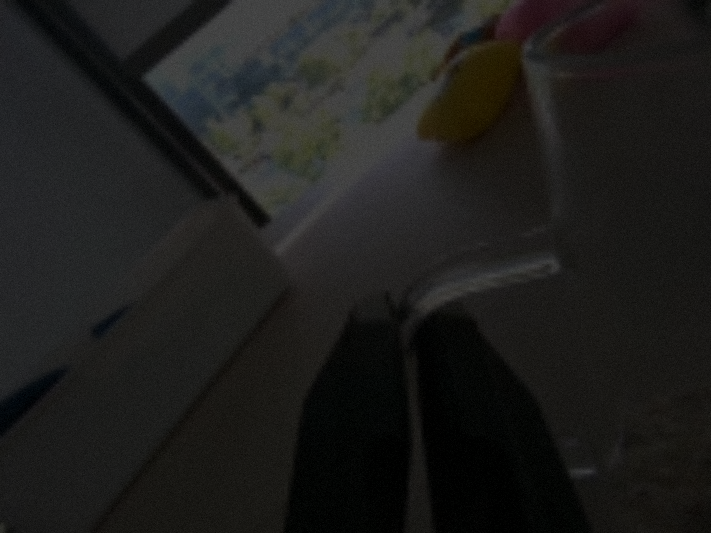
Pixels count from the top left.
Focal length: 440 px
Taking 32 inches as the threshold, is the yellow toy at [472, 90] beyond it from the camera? nope
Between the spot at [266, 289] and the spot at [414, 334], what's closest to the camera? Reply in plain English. The spot at [414, 334] is closest.
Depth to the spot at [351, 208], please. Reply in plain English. Roughly 17.4 inches.
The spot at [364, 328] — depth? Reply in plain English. Around 3.0 inches.
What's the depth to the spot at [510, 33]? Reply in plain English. 14.9 inches, roughly.
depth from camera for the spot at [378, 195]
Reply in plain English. Maybe 16.5 inches.
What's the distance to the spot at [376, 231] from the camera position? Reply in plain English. The spot at [376, 231] sits about 14.4 inches away.
